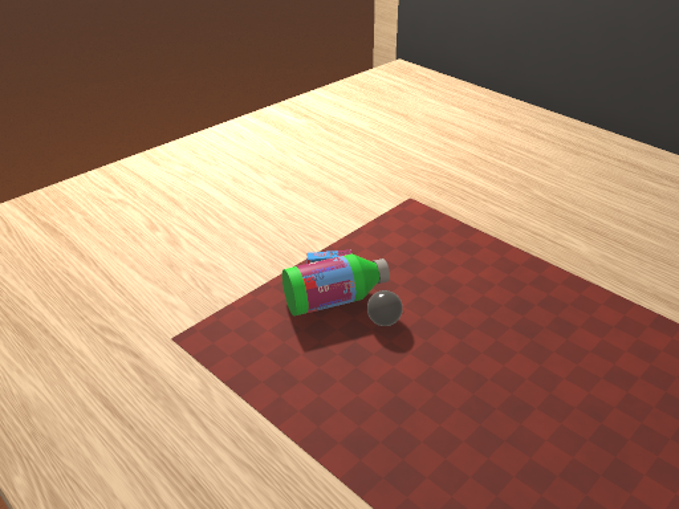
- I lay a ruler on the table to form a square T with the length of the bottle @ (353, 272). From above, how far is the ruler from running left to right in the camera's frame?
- 70°
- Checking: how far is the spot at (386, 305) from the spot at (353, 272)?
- 6.0 cm
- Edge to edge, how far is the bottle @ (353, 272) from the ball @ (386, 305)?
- 1.2 cm
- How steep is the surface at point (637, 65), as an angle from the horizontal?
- 90°
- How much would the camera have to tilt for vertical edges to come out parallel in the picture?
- 36°
